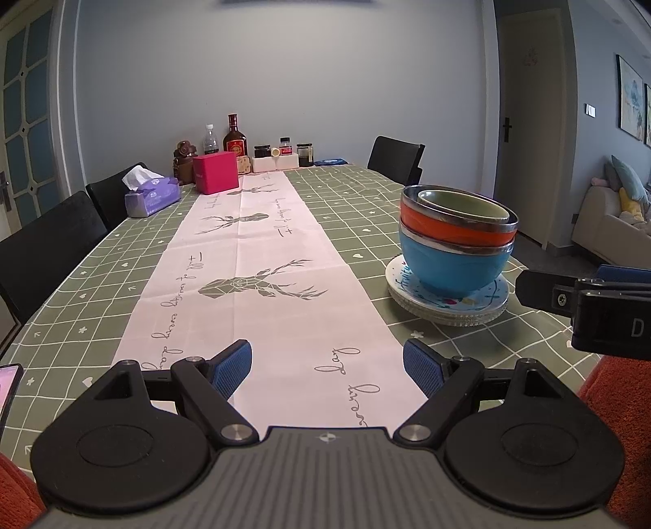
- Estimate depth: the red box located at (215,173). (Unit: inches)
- Somewhere near 34.2 inches.
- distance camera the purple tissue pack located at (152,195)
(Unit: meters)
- It's 0.726 meters away.
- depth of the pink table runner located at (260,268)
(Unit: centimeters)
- It's roughly 43.2 centimeters from the lens.
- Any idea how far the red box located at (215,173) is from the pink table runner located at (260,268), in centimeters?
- Approximately 58.6 centimeters.
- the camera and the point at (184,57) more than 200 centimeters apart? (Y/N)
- N
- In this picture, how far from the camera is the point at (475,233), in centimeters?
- 24.2 centimeters or so.
